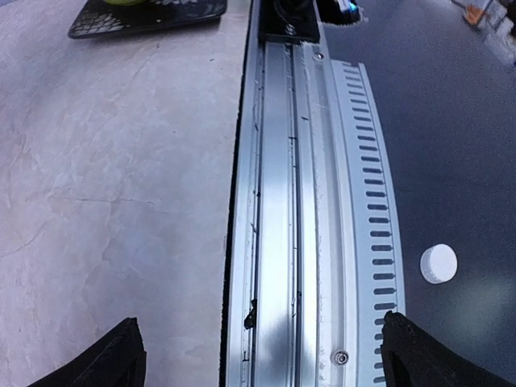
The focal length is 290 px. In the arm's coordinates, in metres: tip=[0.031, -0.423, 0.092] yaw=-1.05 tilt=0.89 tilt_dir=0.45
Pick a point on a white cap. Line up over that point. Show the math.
White cap: pixel (439, 258)
Spot straight below the gripper: (251, 327)
Offset right in the image ~ 0.142 m
Offset up in the image ~ 0.037 m
Image right, in the arm's axes = (cos(yaw), sin(yaw)) = (cos(-1.05), sin(-1.05)) = (0.498, -0.867)
Image up, in the arm's axes = (-sin(yaw), cos(yaw)) = (0.867, 0.498)
Move = offset right * image right + offset up * image up = 0.142 * (0.498, -0.867) + 0.037 * (0.867, 0.498) = (0.103, -0.105) m
Target = tip + move = (0.031, -0.423) + (0.103, -0.105) = (0.134, -0.528) m
Distance to move = sqrt(0.103**2 + (-0.105)**2) = 0.147 m
Lined up before the move (within 0.02 m)? 0.147 >= 0.02, so no
